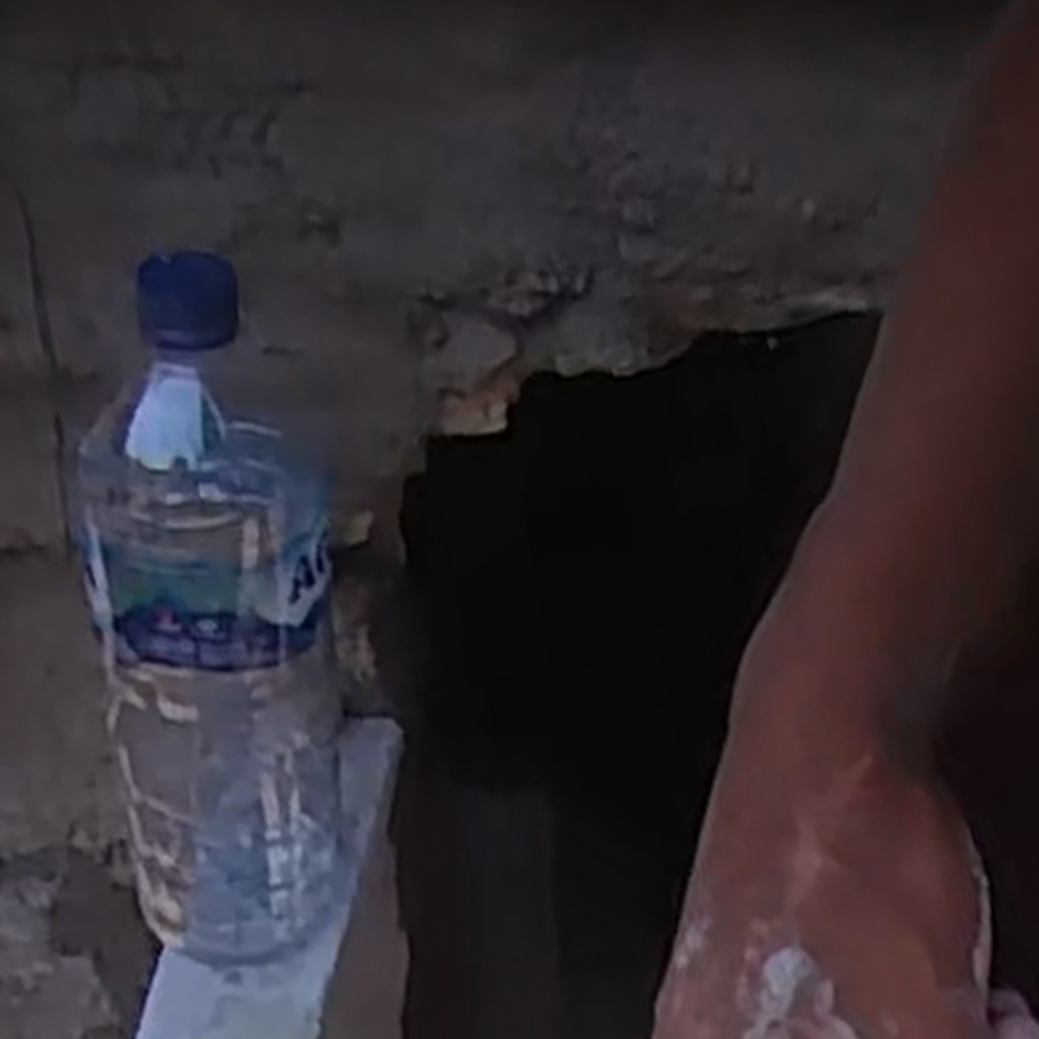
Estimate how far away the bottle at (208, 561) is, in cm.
63.1
